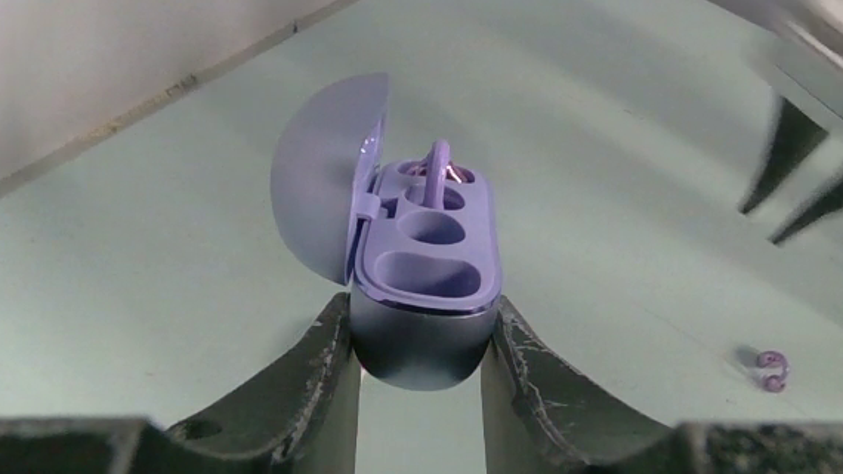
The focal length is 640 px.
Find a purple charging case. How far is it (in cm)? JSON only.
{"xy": [389, 227], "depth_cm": 12.3}
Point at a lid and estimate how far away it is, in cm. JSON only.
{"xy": [327, 153], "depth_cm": 11.3}
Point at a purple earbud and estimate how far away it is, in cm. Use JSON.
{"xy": [772, 360], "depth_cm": 47.1}
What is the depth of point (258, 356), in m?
0.442
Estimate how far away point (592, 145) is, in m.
0.595
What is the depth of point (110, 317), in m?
0.450
